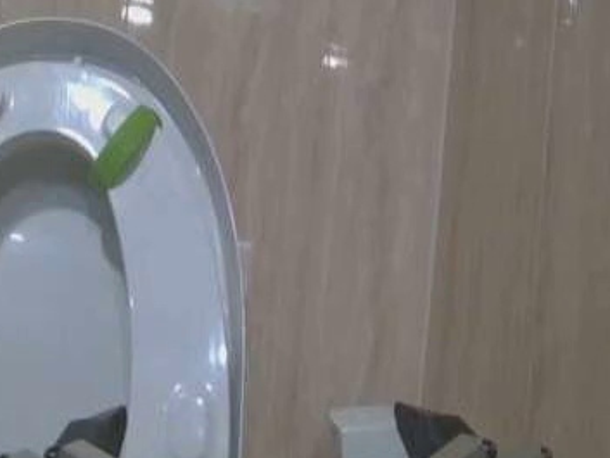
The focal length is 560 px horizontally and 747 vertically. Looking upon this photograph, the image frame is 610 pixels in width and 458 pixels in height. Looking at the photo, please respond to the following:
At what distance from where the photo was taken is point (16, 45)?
0.530 metres

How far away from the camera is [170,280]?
0.461 m

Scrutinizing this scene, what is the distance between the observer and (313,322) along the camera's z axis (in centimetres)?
77.2

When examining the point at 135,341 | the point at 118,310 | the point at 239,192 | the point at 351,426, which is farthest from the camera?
the point at 239,192

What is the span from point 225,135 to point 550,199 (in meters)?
0.410

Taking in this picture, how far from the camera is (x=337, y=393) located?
2.504 feet

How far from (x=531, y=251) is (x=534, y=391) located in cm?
12.0

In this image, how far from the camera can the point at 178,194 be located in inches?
19.32

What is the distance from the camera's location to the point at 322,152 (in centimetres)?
80.9

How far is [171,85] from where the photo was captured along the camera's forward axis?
1.761 feet

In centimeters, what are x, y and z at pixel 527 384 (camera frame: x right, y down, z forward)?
(24.0, 12.7, 63.6)

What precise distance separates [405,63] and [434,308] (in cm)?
27.2

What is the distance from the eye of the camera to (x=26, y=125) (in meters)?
0.480

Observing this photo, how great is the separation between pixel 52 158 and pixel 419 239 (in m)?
0.511

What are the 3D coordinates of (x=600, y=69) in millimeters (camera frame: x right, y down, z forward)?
(294, -119, 602)

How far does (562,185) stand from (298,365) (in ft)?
1.163

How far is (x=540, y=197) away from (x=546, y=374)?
0.151 meters

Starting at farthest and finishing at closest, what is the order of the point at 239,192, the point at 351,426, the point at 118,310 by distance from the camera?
the point at 239,192, the point at 351,426, the point at 118,310

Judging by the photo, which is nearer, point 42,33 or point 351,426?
point 42,33

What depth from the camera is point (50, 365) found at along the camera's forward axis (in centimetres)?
48.0

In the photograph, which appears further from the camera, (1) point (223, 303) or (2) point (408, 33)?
(2) point (408, 33)

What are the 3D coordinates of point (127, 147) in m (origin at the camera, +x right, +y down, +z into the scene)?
(-0.157, -0.054, 0.482)

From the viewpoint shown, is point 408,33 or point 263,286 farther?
point 408,33
